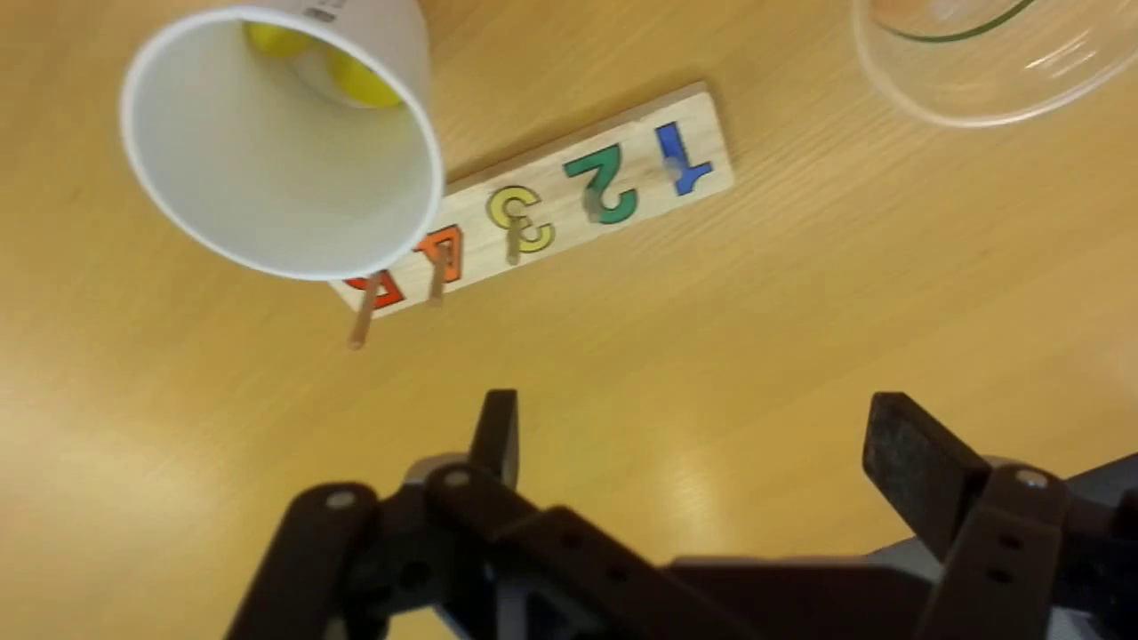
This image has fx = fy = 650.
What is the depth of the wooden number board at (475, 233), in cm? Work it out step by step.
Physical span ≈ 21.6 cm
Edge pixels: (336, 291), (722, 131)
Apparent span = √((722 − 336)² + (291 − 131)²) = 418 px
Depth = focal length × physical span / apparent span = 650 × 21.6 / 418 = 33.6 cm
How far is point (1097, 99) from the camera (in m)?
0.311
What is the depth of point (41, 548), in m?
0.558
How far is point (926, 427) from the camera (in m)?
0.136
